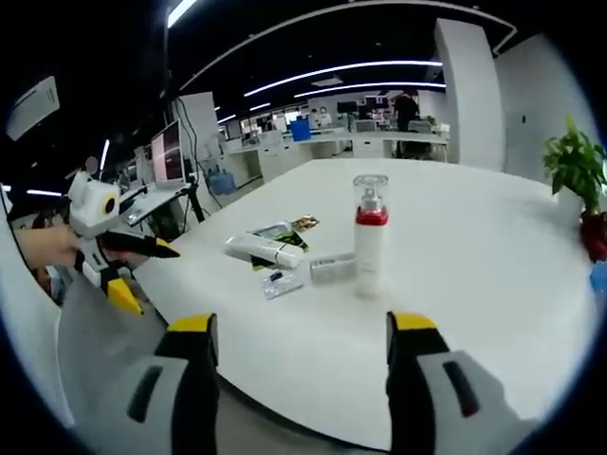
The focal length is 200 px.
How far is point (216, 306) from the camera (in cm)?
29.3
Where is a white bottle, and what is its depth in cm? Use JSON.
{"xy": [372, 210], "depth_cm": 21.1}
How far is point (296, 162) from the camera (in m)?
2.78
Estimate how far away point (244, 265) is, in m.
0.38
